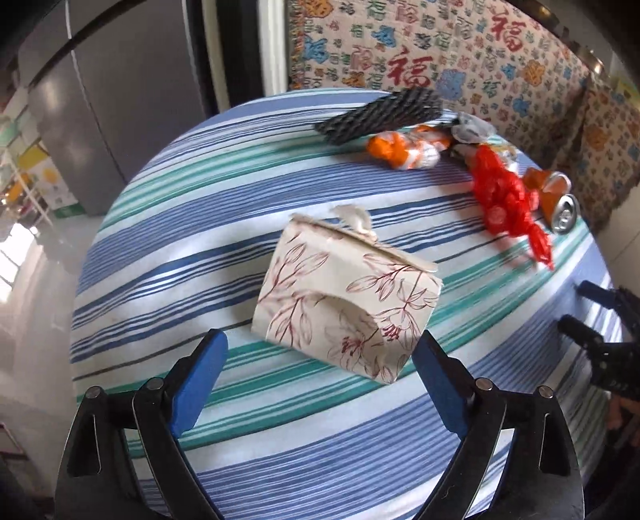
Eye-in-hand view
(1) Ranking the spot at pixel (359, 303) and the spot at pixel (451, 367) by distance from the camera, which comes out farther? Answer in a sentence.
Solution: That would be the spot at pixel (359, 303).
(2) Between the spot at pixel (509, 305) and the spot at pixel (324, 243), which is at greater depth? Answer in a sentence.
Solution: That would be the spot at pixel (509, 305).
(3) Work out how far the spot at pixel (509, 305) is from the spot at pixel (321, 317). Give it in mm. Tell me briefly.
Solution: About 146 millimetres, straight-line.
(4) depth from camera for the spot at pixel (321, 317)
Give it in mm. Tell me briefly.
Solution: Looks like 109 millimetres.
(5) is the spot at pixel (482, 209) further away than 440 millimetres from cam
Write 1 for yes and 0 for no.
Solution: 0
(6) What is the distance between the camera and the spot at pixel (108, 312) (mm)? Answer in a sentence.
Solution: I'd say 127 millimetres.
